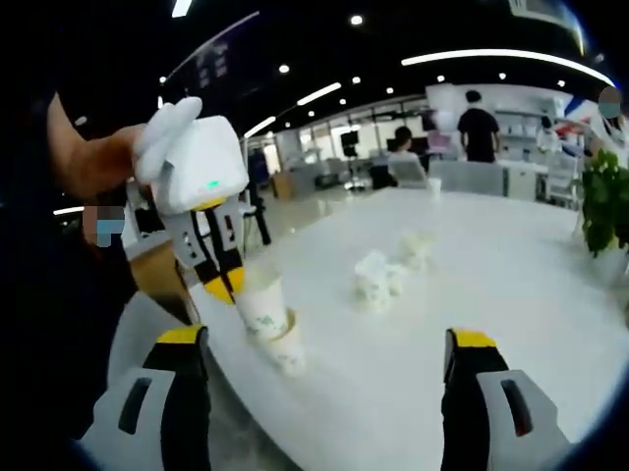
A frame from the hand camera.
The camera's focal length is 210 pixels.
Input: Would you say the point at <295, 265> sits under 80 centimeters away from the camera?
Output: Yes.
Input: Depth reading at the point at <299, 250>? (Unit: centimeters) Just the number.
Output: 68.5
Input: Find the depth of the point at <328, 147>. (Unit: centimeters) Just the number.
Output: 653.5
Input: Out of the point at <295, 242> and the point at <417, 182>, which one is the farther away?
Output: point at <417, 182>
